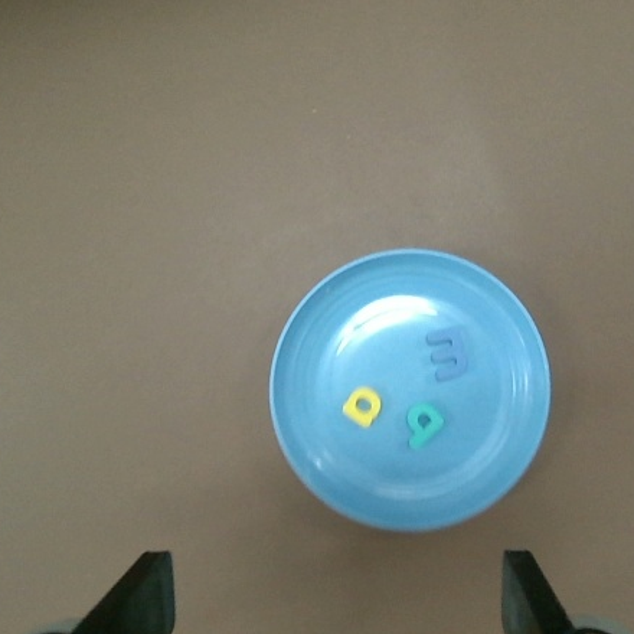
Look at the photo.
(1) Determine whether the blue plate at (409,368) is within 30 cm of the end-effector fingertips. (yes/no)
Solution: yes
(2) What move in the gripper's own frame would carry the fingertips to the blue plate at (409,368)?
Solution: right: 3.6 cm, up: 2.9 cm, forward: 25.0 cm
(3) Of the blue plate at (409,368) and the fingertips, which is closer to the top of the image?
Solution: the blue plate at (409,368)
